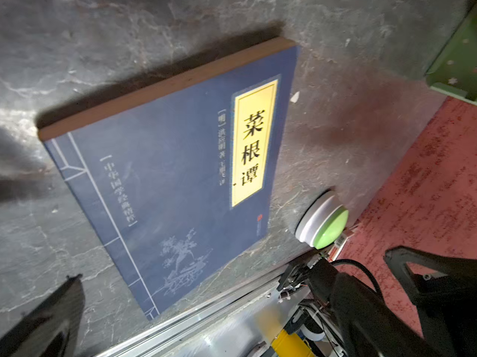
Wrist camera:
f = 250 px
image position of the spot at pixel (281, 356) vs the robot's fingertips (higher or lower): lower
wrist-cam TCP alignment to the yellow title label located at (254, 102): right: 3 cm, up: 4 cm
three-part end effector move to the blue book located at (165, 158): left: 2 cm, up: 2 cm, forward: 5 cm
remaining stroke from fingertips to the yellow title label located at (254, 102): 8 cm
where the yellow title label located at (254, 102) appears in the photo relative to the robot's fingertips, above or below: above
